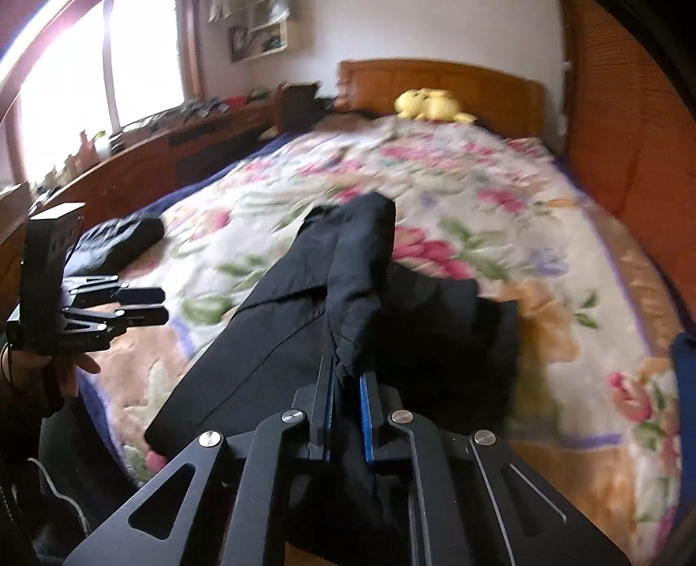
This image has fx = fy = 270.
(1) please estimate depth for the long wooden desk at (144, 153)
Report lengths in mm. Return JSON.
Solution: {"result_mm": 852}
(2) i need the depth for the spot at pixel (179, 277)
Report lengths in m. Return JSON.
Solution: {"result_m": 0.386}
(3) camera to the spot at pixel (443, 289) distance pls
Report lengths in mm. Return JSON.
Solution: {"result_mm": 293}
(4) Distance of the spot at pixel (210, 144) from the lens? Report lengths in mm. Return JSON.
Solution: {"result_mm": 1213}
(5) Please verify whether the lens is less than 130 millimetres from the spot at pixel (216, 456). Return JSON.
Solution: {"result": true}
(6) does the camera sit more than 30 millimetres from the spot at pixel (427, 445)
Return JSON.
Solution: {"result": true}
